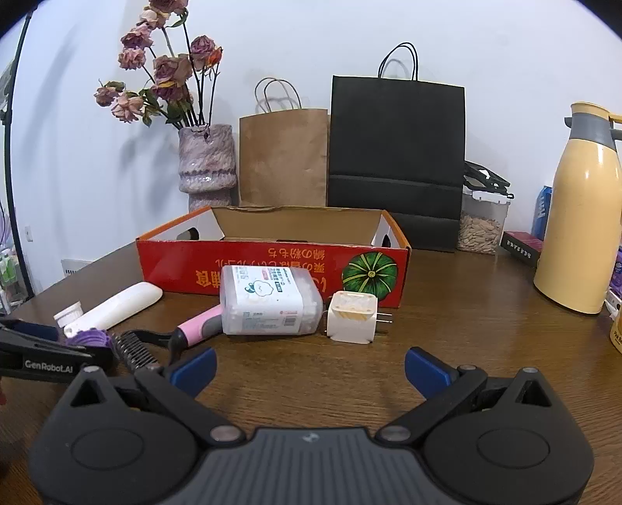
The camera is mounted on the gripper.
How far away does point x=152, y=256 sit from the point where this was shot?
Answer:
around 32.3 centimetres
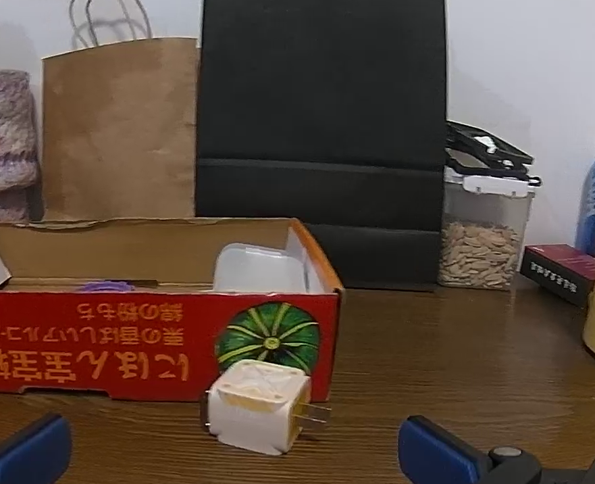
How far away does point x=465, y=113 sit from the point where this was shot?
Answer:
around 60.7 centimetres
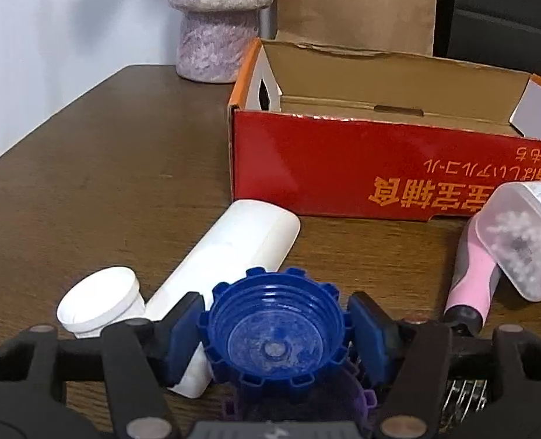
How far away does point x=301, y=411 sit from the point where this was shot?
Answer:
around 13.0 centimetres
